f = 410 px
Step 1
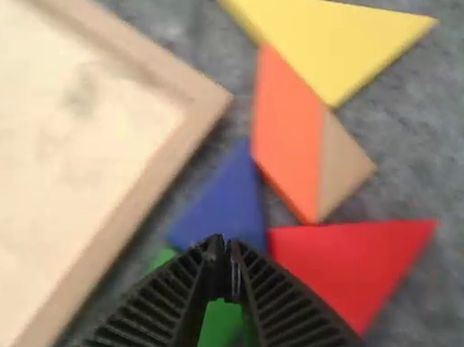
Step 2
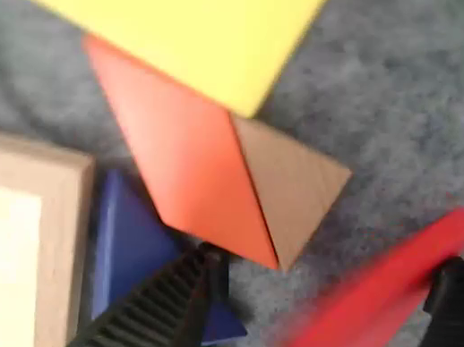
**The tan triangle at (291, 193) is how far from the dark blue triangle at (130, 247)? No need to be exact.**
5 cm

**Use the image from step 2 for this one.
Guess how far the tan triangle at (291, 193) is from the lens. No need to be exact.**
11 cm

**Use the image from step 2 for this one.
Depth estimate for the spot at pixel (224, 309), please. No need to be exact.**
13 cm

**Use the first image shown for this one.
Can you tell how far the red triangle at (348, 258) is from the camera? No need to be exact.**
15 cm

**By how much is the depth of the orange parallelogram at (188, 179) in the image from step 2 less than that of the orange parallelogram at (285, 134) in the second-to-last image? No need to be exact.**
5 cm

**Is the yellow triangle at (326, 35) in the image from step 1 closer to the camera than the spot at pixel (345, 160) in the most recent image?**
no

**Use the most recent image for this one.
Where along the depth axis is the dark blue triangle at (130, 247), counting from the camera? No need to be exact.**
11 cm

